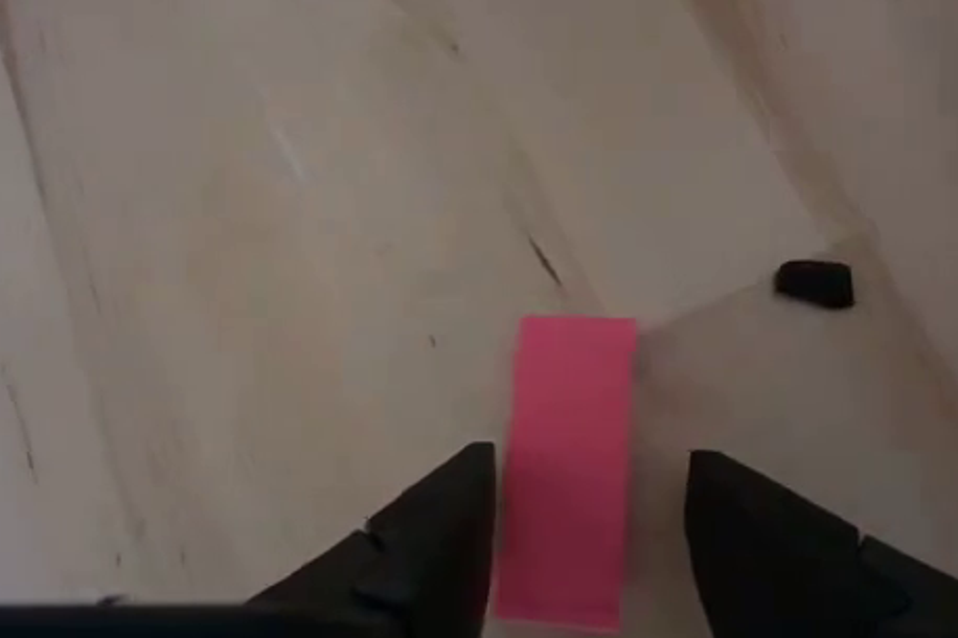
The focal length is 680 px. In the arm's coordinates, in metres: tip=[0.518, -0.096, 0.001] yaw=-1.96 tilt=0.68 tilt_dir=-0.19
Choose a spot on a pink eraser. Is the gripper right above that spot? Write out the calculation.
Pink eraser: pixel (567, 469)
Where the gripper would land: (602, 483)
Error right in the image ≈ -0.005 m
Error up in the image ≈ 0.002 m
Image right, in the arm's axes = (cos(yaw), sin(yaw)) = (cos(-1.96), sin(-1.96)) = (-0.379, -0.925)
Image up, in the arm's axes = (-sin(yaw), cos(yaw)) = (0.925, -0.379)
Move = error right × image right + error up × image up = -0.005 × (-0.379, -0.925) + 0.002 × (0.925, -0.379) = (0.004, 0.004) m
Target = tip + move = (0.518, -0.096) + (0.004, 0.004) = (0.522, -0.092) m
Length of the move = √(0.004² + 0.004²) = 0.006 m
Lined up (within 0.02 m)? 0.006 < 0.02, so yes
